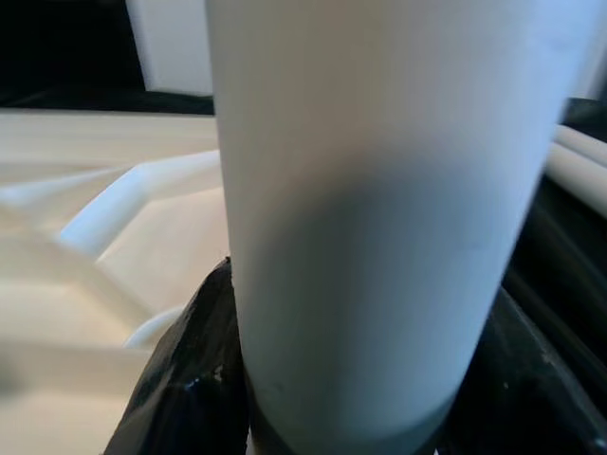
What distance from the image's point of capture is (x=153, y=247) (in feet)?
0.73

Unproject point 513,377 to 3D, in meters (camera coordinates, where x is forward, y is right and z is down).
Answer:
(0.055, 0.030, 0.022)

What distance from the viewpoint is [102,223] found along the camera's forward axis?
0.24 m

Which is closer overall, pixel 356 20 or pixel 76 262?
pixel 356 20

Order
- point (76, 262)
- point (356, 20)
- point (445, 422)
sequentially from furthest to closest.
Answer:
point (76, 262)
point (445, 422)
point (356, 20)

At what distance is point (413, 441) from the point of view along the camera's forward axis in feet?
0.19

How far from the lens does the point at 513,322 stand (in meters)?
0.06

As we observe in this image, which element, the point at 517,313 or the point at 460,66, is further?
the point at 517,313

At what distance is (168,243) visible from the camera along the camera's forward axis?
0.23m

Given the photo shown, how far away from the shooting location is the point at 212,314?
64 millimetres

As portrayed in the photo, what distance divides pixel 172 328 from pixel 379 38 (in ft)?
0.18

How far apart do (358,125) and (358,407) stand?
0.127ft

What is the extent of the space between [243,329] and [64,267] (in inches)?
7.43

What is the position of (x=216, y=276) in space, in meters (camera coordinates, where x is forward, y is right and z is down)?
(0.072, -0.016, 0.010)

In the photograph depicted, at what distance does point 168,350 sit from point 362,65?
51mm

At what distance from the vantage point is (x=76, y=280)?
19.7cm

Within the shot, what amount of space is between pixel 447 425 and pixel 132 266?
187mm

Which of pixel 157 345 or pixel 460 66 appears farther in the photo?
pixel 157 345

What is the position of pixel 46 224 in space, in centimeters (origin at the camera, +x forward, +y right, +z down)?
(23.8, -16.1, 0.1)

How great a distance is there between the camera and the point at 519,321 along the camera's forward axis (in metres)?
0.06

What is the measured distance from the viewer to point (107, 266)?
208 millimetres

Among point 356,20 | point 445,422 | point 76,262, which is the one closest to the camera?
point 356,20

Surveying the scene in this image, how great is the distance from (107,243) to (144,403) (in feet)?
0.65
